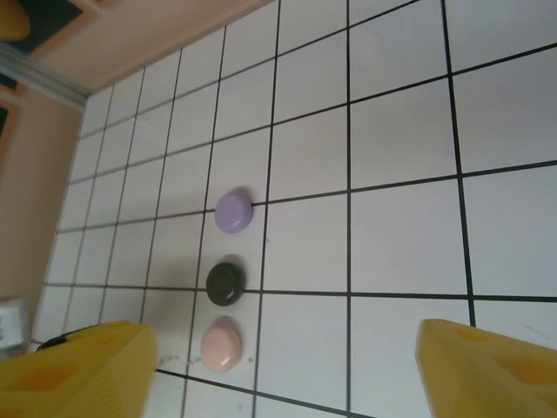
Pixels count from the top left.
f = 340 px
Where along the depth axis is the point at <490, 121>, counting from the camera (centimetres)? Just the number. 28.7
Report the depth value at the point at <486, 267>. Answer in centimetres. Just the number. 26.2
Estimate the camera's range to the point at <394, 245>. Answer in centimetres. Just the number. 30.5
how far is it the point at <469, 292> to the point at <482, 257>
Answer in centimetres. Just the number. 2.9
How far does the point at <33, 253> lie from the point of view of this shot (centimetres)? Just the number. 67.8
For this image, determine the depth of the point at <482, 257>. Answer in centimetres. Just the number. 26.6
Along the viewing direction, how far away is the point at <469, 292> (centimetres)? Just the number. 26.5
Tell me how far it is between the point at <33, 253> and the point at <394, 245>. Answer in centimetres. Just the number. 70.1
